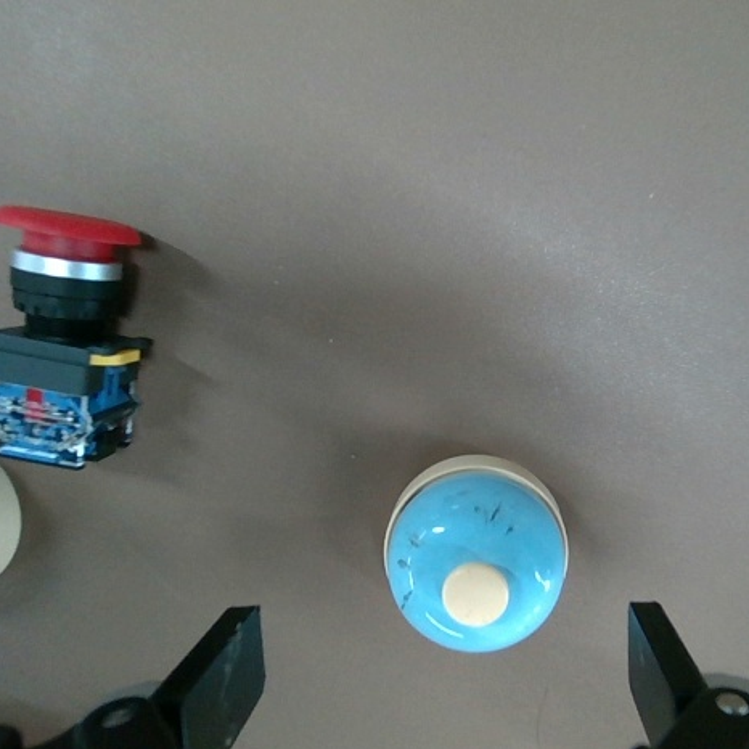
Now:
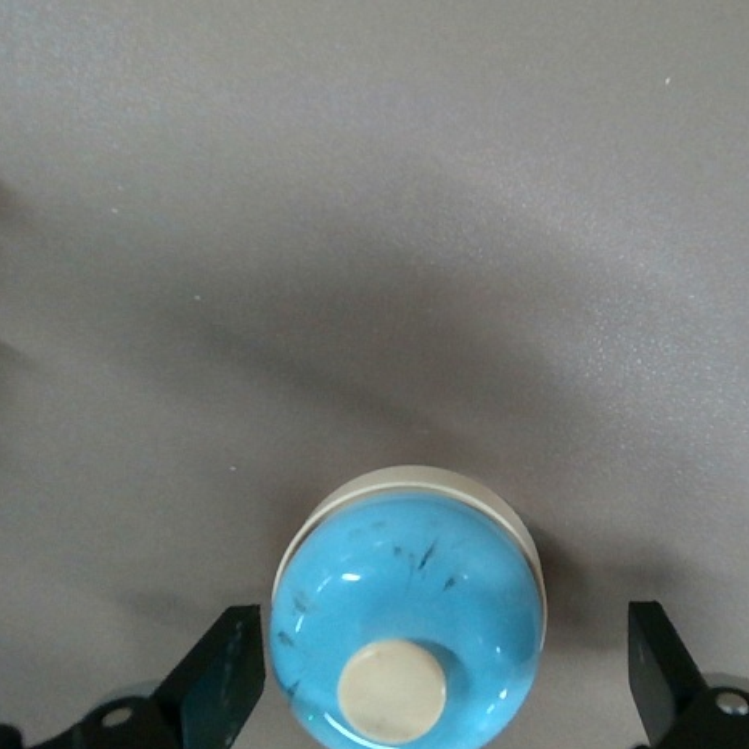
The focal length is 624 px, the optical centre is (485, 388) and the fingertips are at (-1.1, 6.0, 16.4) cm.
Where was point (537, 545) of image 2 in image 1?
[560, 509]
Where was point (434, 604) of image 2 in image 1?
[500, 542]
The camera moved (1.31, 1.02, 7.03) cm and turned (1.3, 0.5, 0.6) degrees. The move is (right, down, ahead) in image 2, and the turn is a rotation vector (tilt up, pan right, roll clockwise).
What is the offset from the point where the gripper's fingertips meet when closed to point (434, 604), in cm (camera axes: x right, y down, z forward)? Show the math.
Same point in image 1: (500, 542)
Lens distortion: small
With the camera's turn undone = (500, 542) rotated by (-1.3, -0.5, -0.6) degrees = (496, 557)
Parallax in x = 496 − 434 = 62 px
Pixels from centre = 496 − 485 = 11 px
Depth = (focal length × move right − pixels from centre × move ahead) / parallax = (624 × 1.31 − 11 × 7.03) / 62 = (817.44 − 77.33) / 62 = 740.11 / 62 = 11.9 cm
Right of the camera = (x − centre x) × depth / focal length = (434 − 485) × 11.9 / 624 = -1.0 cm
Down from the camera = (y − centre y) × depth / focal length = (604 − 388) × 11.9 / 624 = 4.1 cm
Offset = (right, down, depth) − fingertips = (-1.0, 4.1, 11.9) − (-1.1, 6.0, 16.4) = (0.1, -1.9, -4.5) cm
If I closed now, would that point be between the fingertips? no
